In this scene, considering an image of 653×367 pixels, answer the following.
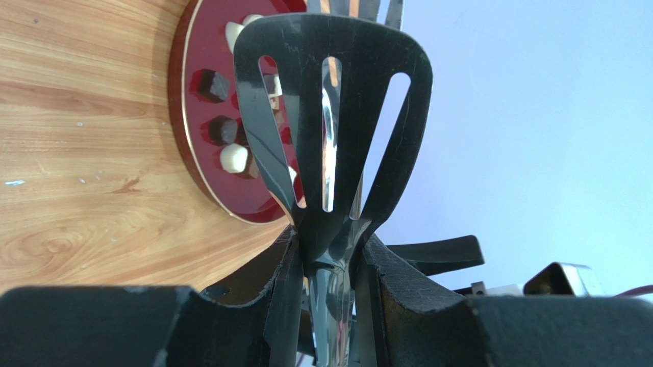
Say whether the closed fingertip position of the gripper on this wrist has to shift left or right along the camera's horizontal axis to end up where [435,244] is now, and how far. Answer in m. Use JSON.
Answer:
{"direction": "right", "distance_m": 0.083}

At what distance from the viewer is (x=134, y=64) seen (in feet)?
0.86

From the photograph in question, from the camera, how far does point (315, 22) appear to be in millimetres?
93

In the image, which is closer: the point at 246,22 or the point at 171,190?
the point at 171,190

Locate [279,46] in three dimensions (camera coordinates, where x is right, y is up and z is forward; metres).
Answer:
(-0.015, 0.040, 0.095)

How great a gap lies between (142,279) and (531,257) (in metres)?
0.70

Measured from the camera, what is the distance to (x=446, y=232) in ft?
2.40

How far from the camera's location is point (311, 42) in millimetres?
95

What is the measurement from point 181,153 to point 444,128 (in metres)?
0.56

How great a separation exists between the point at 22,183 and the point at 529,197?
75.1 cm

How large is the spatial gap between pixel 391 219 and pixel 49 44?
26.40 inches

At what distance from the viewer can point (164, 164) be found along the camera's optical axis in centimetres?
30.0

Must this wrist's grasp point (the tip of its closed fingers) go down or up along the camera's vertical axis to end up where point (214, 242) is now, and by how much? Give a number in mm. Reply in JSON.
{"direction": "down", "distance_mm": 44}

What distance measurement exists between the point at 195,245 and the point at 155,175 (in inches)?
3.55

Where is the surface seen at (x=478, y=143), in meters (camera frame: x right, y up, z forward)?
(0.308, 0.090, 0.690)

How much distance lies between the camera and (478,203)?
2.297ft

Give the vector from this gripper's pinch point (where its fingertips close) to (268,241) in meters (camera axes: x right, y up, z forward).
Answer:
(-0.090, -0.060, 0.328)

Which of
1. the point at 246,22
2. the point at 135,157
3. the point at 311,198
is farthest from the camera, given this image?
the point at 246,22

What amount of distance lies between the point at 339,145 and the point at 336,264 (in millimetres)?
43

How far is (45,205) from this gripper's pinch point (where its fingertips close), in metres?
0.20

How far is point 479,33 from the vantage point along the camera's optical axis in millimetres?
671

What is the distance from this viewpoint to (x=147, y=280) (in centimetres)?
29.7

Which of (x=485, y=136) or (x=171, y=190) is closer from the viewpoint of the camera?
(x=171, y=190)

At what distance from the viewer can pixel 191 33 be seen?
11.94 inches

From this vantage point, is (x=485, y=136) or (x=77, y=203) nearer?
(x=77, y=203)

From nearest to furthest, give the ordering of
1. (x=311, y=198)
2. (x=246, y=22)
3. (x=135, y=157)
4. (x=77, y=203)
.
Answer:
1. (x=311, y=198)
2. (x=77, y=203)
3. (x=135, y=157)
4. (x=246, y=22)

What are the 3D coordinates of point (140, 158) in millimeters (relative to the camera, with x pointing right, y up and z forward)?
(-160, 24, 277)
